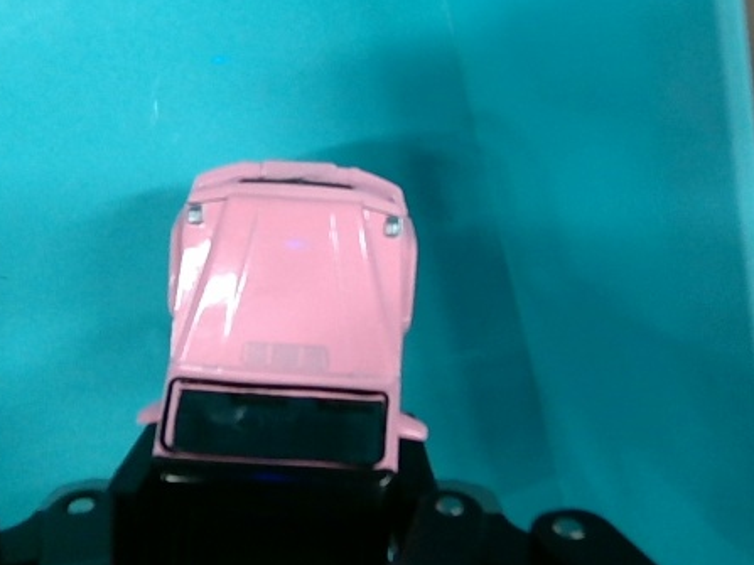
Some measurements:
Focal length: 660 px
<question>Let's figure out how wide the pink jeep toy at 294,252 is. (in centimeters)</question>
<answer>roughly 5 cm</answer>
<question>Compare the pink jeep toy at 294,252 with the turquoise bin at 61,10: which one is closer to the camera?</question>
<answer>the pink jeep toy</answer>
